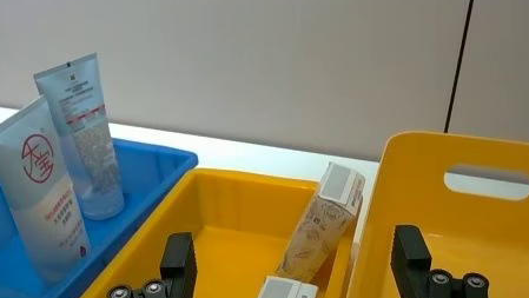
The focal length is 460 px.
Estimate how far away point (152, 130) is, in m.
0.684
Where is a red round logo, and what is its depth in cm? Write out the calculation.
Pixel: (35, 149)
Edges: (37, 134), (37, 181)
Size in pixels = 181 - 134 = 47 px
Real size ≈ 3.5 cm
Depth = focal length × real size / size in pixels = 460 × 3.5 / 47 = 34.3 cm
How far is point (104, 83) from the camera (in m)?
0.663
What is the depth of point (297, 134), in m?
0.613
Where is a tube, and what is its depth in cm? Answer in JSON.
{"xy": [70, 86], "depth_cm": 41.0}
